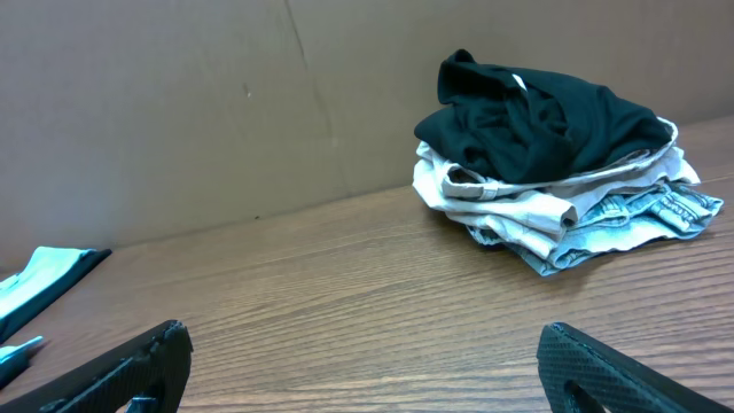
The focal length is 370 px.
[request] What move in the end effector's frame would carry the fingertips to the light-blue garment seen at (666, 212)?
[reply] 28.2cm right; 7.8cm down; 24.0cm forward.
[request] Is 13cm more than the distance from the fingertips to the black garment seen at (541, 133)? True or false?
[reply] False.
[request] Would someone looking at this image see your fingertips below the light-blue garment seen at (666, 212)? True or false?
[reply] True.
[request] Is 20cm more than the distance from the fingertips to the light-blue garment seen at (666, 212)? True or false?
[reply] False.
